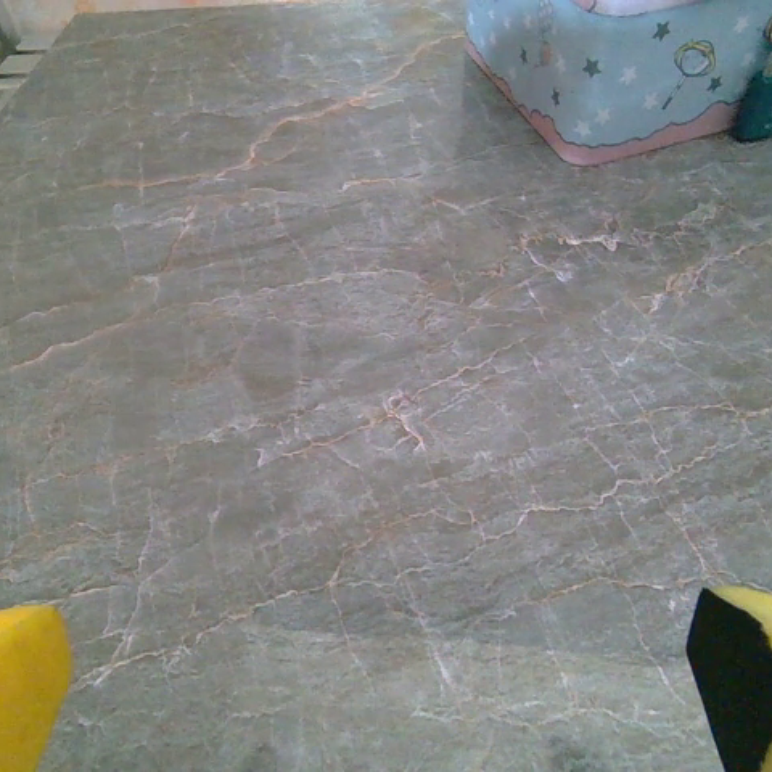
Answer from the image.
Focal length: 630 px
<question>How far is it, along the gripper's heading, from the fingertips to the padlock seen at x=771, y=103? Roughly is fine. Tell me briefly.</question>
<answer>0.21 meters more.</answer>
<question>To point the jaws dead-on at the padlock seen at x=771, y=103, how much should they move horizontally and vertically in the end effector's frame? Roughly is fine. Reply in plain English.</question>
<answer>Needs 0.16 meters right and 0.06 meters up to point at the padlock seen at x=771, y=103.</answer>
